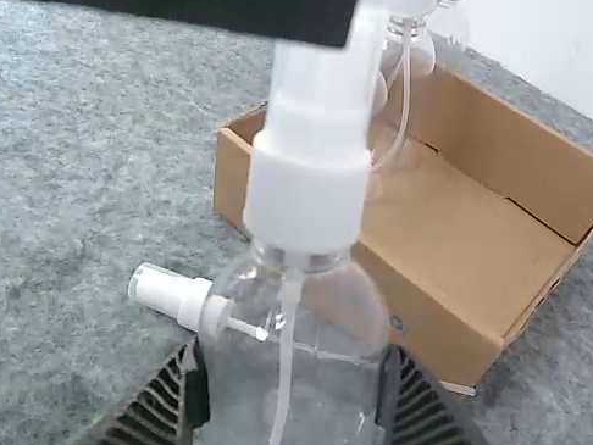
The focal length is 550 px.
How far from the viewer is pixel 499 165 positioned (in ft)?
1.084

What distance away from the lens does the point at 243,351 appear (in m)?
0.117

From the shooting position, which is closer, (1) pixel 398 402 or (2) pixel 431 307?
(1) pixel 398 402

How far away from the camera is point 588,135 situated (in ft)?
1.364

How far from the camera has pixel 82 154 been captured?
0.304 m

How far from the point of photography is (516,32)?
0.448 metres

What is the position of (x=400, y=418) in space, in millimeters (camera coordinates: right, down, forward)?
(20, 38, 104)

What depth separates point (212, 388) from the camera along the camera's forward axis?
0.123 meters

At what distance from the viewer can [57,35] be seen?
1.229 feet

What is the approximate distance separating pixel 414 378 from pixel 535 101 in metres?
0.385

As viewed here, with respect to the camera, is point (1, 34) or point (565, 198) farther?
point (1, 34)

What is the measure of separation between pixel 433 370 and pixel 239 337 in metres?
0.141

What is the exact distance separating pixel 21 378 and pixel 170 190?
0.389 feet

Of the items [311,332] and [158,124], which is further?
[158,124]

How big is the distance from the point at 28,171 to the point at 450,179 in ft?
0.786

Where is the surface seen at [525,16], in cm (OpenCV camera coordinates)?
(18.1, -16.3, 43.8)

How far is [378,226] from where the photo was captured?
305mm

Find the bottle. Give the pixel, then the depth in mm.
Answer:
(287, 443), 125 mm
